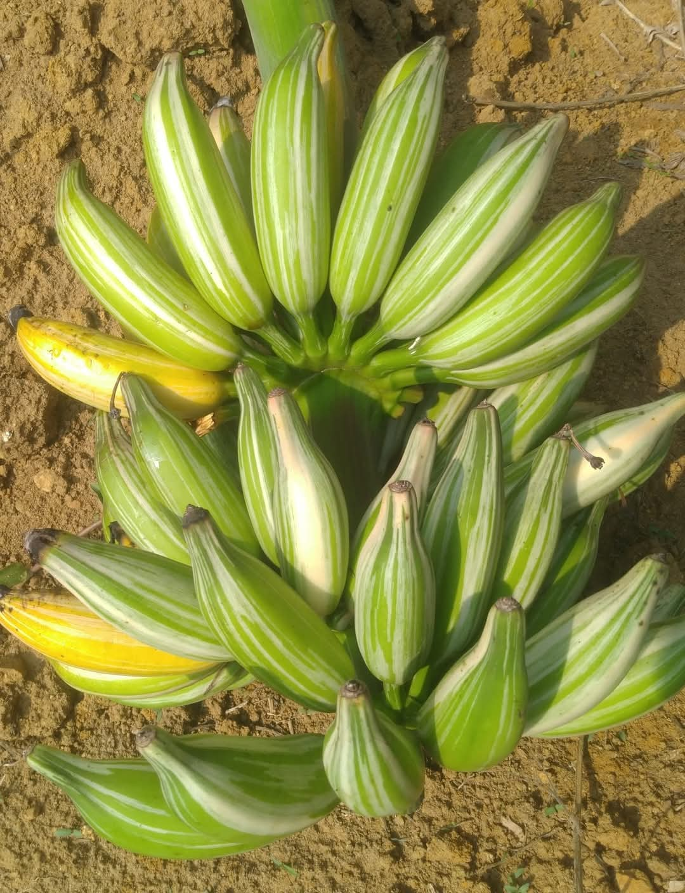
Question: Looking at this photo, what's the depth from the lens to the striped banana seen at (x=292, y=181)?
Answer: about 60.8cm

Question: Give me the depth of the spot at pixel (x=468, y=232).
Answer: about 59.6cm

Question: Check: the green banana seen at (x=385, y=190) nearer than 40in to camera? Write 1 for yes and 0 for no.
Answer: 1

